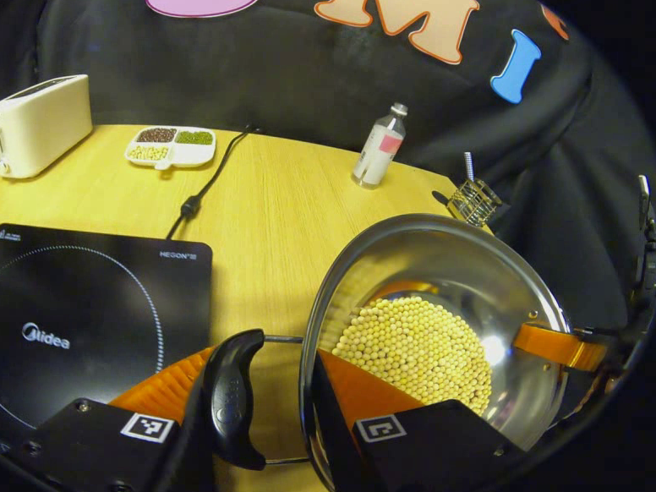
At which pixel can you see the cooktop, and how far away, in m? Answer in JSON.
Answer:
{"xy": [79, 319], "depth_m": 0.129}

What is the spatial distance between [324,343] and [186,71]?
0.606m

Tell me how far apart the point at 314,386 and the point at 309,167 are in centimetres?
46.5

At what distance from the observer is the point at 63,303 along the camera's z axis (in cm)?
12.8

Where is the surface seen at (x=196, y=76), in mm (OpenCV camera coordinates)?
(-250, -409, 411)

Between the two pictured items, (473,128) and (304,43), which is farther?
(473,128)

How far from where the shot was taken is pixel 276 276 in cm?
29.7

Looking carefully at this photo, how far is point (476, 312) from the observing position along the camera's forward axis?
23.5 centimetres

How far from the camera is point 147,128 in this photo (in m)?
0.399

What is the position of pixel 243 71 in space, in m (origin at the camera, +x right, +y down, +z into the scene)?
(-0.150, -0.409, 0.426)

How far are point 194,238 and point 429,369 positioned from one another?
11.34 inches

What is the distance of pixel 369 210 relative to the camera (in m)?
0.469

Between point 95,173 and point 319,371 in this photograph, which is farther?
point 95,173

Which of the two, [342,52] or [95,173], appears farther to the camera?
[342,52]

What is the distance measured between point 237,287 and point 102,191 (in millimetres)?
260

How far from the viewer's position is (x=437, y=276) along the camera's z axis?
0.231 m

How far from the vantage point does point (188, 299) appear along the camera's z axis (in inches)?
7.38

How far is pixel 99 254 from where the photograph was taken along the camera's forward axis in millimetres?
171
